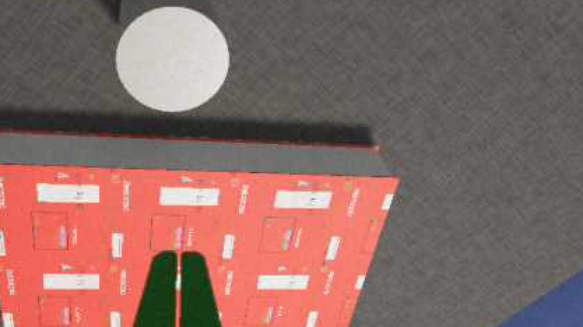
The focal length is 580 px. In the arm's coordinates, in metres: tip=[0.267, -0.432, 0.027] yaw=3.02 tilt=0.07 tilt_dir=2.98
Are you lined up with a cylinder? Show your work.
Cylinder: pixel (171, 39)
Going straight down, the gripper lands at: (162, 48)
Error right in the image ~ 0.004 m
Error up in the image ~ 0.003 m
Image right, in the arm's axes = (cos(yaw), sin(yaw)) = (cos(3.02), sin(3.02)) = (-0.993, 0.121)
Image up, in the arm's axes = (-sin(yaw), cos(yaw)) = (-0.121, -0.993)
Move = error right * image right + error up * image up = 0.004 * (-0.993, 0.121) + 0.003 * (-0.121, -0.993) = (-0.004, -0.002) m
Target = tip + move = (0.267, -0.432) + (-0.004, -0.002) = (0.263, -0.434) m
Distance to move = sqrt((-0.004)**2 + (-0.002)**2) = 0.004 m
Lined up (within 0.02 m)? 0.004 < 0.02, so yes
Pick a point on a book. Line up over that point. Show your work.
Book: pixel (179, 196)
Going straight down, the gripper lands at: (162, 48)
Error right in the image ~ 0.007 m
Error up in the image ~ -0.090 m
Image right, in the arm's axes = (cos(yaw), sin(yaw)) = (cos(3.02), sin(3.02)) = (-0.993, 0.121)
Image up, in the arm's axes = (-sin(yaw), cos(yaw)) = (-0.121, -0.993)
Move = error right * image right + error up * image up = 0.007 * (-0.993, 0.121) + (-0.090) * (-0.121, -0.993) = (0.004, 0.090) m
Target = tip + move = (0.267, -0.432) + (0.004, 0.090) = (0.271, -0.342) m
Distance to move = sqrt(0.004**2 + 0.090**2) = 0.090 m
Lined up to begin with (within 0.02 m)? 0.090 >= 0.02, so no
